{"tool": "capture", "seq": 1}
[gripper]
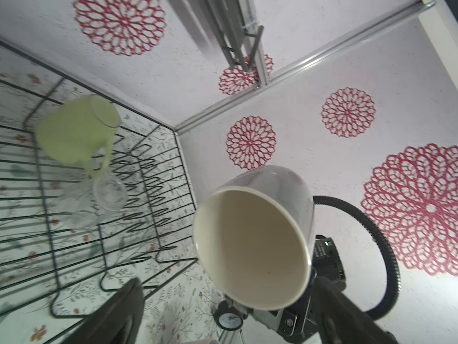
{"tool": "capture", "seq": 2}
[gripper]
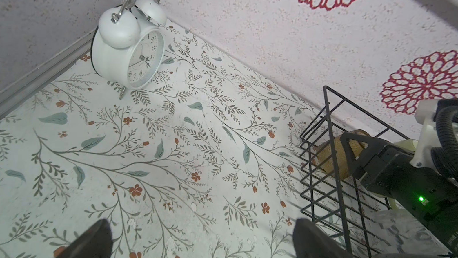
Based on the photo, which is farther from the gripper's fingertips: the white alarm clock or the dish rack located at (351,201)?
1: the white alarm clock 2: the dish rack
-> 2
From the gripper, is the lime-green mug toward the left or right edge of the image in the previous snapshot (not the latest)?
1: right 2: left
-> 2
